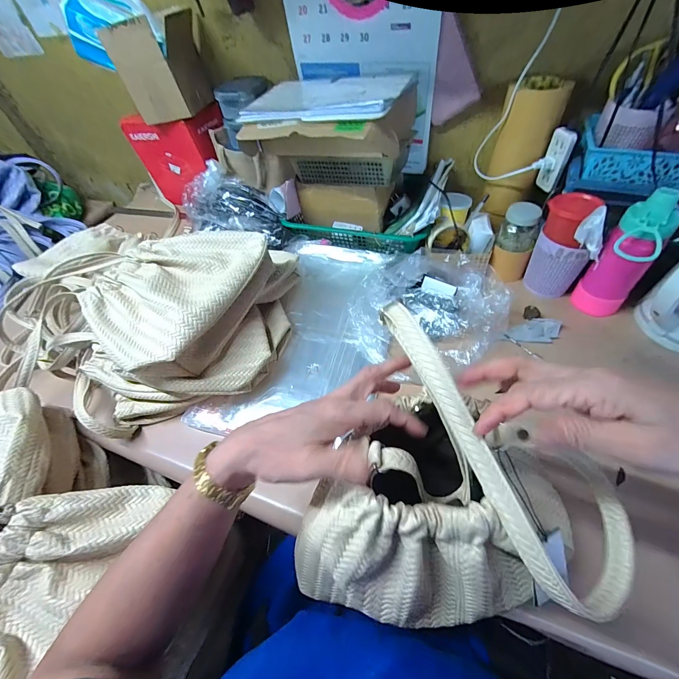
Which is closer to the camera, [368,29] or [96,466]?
[96,466]

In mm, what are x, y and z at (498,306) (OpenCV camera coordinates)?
(282, -57, 547)

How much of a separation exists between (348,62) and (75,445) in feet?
2.886

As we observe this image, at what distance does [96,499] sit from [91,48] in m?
0.919

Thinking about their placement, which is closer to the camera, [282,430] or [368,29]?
[282,430]

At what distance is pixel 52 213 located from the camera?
1.048 m

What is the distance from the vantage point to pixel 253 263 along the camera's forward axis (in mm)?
523

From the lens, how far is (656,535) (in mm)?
356

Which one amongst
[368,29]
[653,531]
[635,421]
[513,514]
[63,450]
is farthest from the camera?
[368,29]

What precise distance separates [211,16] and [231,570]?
108.6 centimetres

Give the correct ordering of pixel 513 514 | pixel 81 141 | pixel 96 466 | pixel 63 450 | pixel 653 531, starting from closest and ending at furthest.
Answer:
pixel 513 514
pixel 653 531
pixel 63 450
pixel 96 466
pixel 81 141

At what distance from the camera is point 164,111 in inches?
30.35

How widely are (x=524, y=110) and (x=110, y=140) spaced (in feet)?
4.399

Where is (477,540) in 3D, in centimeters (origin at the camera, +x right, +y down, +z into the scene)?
(9.8, 14.2, 21.5)

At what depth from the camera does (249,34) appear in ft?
2.386

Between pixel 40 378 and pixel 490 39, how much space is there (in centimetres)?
106.7

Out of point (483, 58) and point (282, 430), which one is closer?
point (282, 430)

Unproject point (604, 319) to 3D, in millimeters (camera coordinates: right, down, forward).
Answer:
(490, -35, 567)

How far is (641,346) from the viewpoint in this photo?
533 millimetres

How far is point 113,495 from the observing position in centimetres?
39.3

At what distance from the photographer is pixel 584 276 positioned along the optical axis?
562 millimetres

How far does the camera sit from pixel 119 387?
1.633ft

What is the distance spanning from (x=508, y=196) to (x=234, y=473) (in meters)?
0.731
